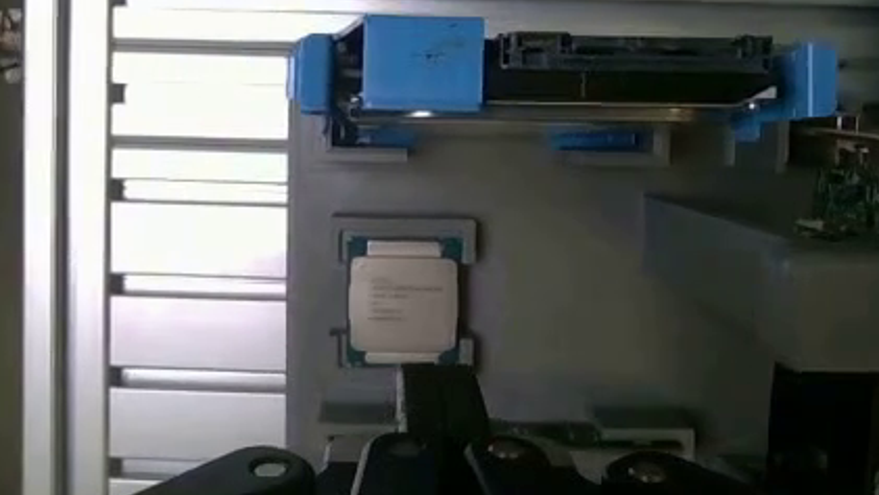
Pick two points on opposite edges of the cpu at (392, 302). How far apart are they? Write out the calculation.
True size ≈ 4.4 cm
Opposite edges: (347, 302), (460, 302)
Apparent size = 460 − 347 = 113 px
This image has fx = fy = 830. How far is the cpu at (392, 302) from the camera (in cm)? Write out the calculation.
Depth = focal length × true size / apparent size = 830 × 4.4 / 113 = 32.3 cm
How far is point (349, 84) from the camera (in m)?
0.182
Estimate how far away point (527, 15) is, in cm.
33.5
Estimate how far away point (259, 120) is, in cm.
33.9
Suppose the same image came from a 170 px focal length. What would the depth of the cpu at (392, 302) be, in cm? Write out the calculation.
Depth = focal length × true size / apparent size = 170 × 4.4 / 113 = 6.6 cm
